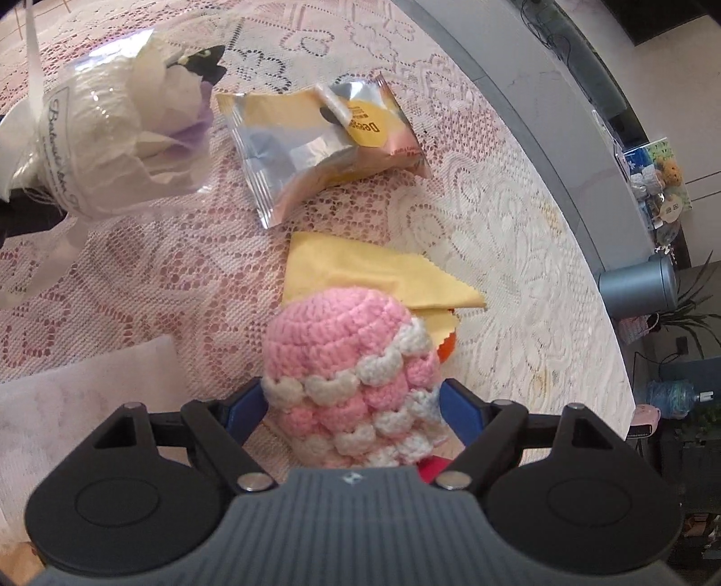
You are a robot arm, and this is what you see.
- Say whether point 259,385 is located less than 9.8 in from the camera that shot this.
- yes
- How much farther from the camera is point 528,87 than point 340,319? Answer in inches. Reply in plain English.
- Seen from the camera, point 528,87 lies further off than point 340,319 by about 37 in.
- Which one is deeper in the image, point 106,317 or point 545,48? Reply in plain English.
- Between point 545,48 and point 106,317, the object deeper in the scene is point 545,48.
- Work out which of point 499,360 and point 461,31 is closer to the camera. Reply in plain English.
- Of point 499,360 and point 461,31, nearest the camera position is point 499,360.
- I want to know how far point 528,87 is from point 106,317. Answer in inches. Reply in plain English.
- Straight-line distance, point 528,87 to point 106,317: 60 in.
